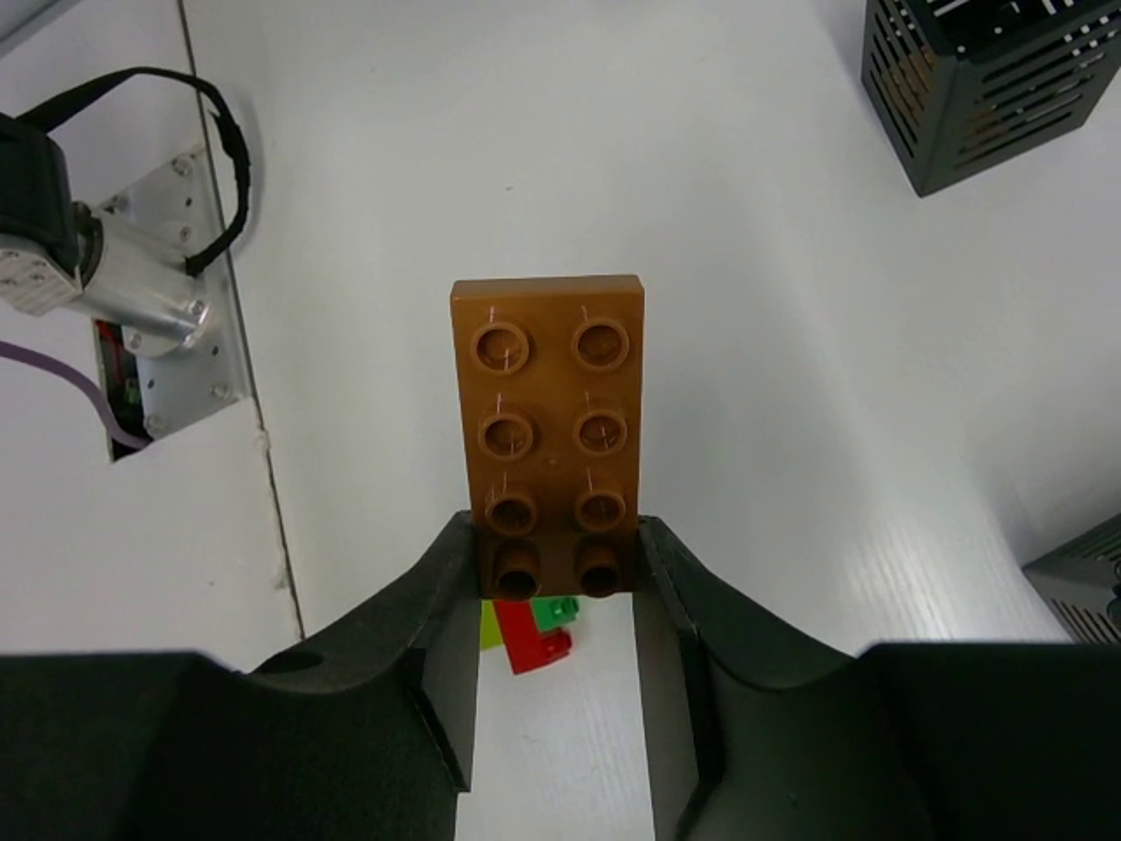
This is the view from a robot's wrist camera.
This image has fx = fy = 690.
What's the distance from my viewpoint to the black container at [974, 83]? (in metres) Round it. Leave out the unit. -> 0.25
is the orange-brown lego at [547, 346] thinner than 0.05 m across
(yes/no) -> Yes
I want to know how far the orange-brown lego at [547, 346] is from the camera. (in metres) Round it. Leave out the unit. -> 0.11
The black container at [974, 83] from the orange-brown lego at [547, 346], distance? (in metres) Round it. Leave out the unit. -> 0.23
